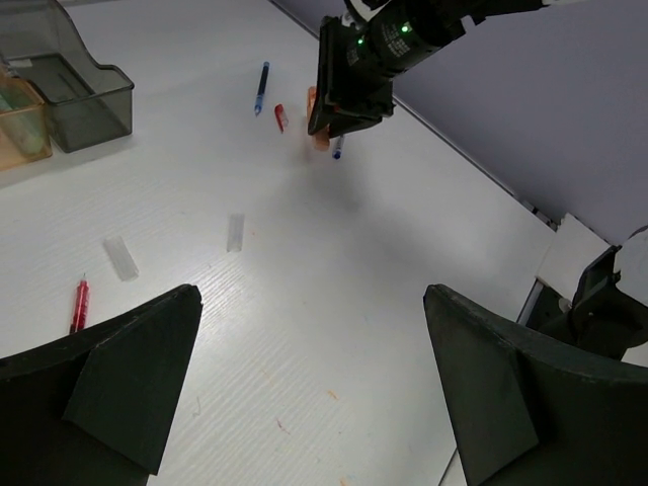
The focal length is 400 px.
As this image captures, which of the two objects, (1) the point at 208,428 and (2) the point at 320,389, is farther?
(2) the point at 320,389

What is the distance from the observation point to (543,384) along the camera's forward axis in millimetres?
68

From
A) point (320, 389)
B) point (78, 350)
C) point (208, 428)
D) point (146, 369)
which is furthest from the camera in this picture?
point (320, 389)

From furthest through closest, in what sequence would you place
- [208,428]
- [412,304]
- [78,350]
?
[412,304], [208,428], [78,350]

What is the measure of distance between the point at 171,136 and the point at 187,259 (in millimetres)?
167

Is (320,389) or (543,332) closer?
(320,389)

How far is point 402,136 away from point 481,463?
575 mm

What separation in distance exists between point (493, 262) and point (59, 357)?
0.525 metres

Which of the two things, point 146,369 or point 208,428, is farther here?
point 208,428

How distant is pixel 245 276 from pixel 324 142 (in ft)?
0.681

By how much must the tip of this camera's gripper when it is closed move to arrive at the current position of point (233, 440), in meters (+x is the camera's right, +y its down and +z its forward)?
(-0.066, 0.132, 0.155)

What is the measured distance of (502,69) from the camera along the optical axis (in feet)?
1.981

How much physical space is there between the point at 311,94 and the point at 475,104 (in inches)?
11.95

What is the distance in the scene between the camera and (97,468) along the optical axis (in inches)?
3.32

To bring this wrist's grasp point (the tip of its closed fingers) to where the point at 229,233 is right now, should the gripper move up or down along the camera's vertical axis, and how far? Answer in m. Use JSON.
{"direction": "up", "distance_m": 0.032}

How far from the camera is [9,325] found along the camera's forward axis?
295 millimetres

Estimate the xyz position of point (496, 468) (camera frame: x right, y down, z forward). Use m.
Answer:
(0.038, 0.049, 0.088)

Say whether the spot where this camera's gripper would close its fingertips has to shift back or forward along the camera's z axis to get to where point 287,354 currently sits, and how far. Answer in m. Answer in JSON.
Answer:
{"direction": "forward", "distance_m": 0.208}

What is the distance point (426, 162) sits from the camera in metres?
0.601

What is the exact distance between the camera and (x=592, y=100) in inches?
21.95

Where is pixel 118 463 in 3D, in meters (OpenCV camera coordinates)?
(-0.049, 0.050, 0.092)

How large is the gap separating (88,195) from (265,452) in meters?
0.285

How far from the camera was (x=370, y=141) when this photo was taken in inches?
22.88

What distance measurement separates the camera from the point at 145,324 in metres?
0.106

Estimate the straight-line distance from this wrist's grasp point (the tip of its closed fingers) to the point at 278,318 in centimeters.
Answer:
23.4

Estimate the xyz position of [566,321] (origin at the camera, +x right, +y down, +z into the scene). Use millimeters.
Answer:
(252, 77, 413)

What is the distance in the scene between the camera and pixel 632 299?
34.4 cm
